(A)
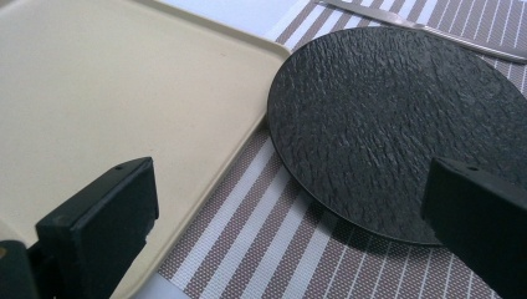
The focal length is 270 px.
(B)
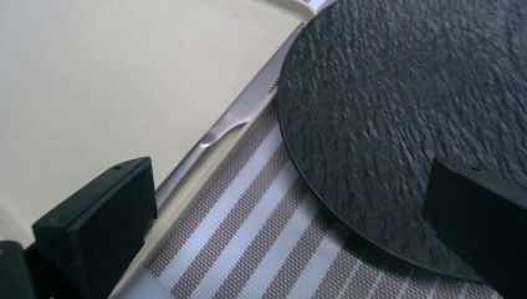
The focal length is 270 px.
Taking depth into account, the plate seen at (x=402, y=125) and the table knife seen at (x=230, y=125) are 4.6 inches apart.
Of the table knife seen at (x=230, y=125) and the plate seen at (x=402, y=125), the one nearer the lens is the plate.
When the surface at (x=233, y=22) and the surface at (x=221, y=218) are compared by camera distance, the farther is the surface at (x=233, y=22).
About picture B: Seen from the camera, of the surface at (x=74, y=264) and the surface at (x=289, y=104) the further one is the surface at (x=289, y=104).
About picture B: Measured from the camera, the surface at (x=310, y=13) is 8.7 inches away.
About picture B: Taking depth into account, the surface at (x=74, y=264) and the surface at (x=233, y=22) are 8.9 inches apart.
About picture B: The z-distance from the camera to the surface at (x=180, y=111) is 8.2 inches.
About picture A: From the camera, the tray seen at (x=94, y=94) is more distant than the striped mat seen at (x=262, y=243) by 2.9 inches.
